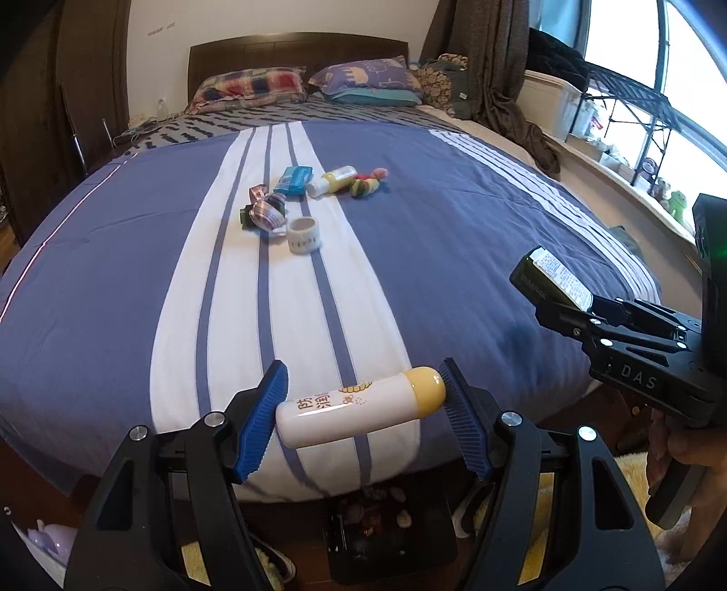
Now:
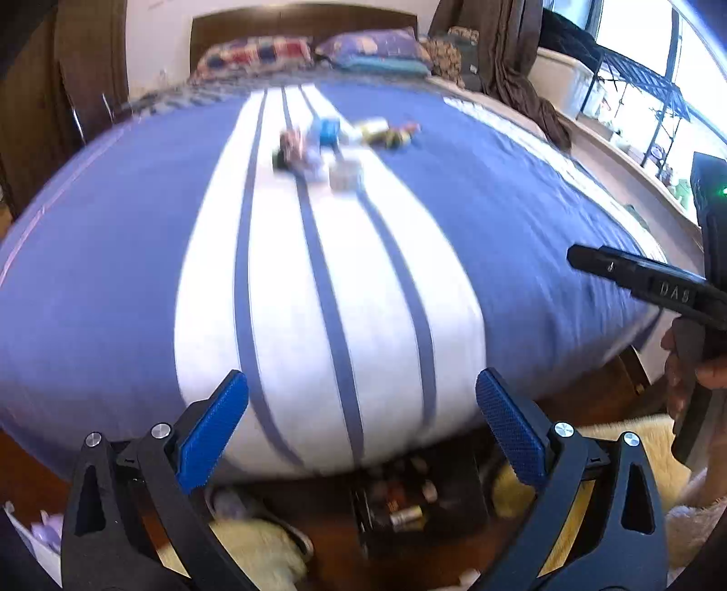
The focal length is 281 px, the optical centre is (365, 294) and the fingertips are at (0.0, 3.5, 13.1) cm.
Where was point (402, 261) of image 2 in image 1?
[337, 322]
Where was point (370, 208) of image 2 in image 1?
[320, 267]
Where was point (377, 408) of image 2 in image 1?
[314, 450]
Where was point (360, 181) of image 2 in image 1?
[316, 238]
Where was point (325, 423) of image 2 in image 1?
[272, 462]
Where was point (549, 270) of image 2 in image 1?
[499, 319]
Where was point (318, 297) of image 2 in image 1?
[261, 358]
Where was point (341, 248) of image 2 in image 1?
[286, 310]
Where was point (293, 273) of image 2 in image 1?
[243, 334]
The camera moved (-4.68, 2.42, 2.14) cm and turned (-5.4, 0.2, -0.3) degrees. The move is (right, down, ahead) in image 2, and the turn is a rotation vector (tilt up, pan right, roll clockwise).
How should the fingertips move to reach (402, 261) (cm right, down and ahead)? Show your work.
Same point in image 1: (337, 322)
Lens distortion: small
With the camera's turn undone = (337, 322) rotated by (5.4, -0.2, 0.3) degrees = (336, 295)
Disparity in x = 336 - 402 = -66 px
Pixels from centre = 336 - 365 = -29 px
Depth = (focal length · move right - pixels from centre · move ahead) / disparity = (281 · (-4.68) - (-29) · 2.14) / (-66) = (-1315.08 - (-62.06)) / (-66) = -1253.02 / (-66) = 19.0 cm
Right of the camera = (x - centre x) · depth / focal length = (402 - 365) · 19.0 / 281 = 2.5 cm
Down from the camera = (y - centre y) · depth / focal length = (261 - 294) · 19.0 / 281 = -2.2 cm
From the fingertips = (right, down, depth) - fingertips = (2.5, -2.2, 19.0) - (0.0, 3.5, 13.1) = (2.5, -5.7, 5.9) cm
If I closed now, would that point be between the fingertips? no
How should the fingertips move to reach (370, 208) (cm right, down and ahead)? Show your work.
Same point in image 1: (320, 267)
Lens distortion: small
With the camera's turn undone = (320, 267) rotated by (5.4, -0.2, 0.3) degrees = (319, 240)
Disparity in x = 319 - 370 = -51 px
Pixels from centre = 319 - 365 = -46 px
Depth = (focal length · move right - pixels from centre · move ahead) / disparity = (281 · (-4.68) - (-46) · 2.14) / (-51) = (-1315.08 - (-98.44)) / (-51) = -1216.64 / (-51) = 23.9 cm
Right of the camera ≈ 0.4 cm
Down from the camera ≈ -7.5 cm
From the fingertips = (right, down, depth) - fingertips = (0.4, -7.5, 23.9) - (0.0, 3.5, 13.1) = (0.4, -11.0, 10.8) cm
If I closed now, would that point be between the fingertips? no
